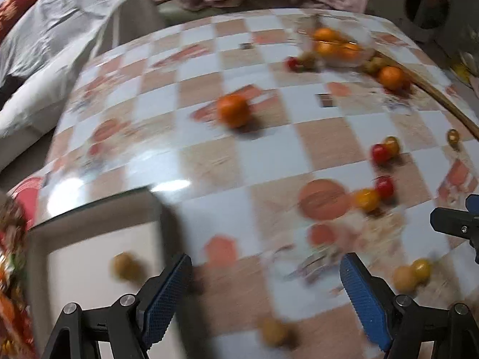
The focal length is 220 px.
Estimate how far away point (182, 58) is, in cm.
30.3
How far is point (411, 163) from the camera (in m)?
0.218
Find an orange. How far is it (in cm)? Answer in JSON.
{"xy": [234, 112], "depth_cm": 21.3}
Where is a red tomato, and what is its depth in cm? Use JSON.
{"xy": [384, 183], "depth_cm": 18.9}
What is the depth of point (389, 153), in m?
0.205
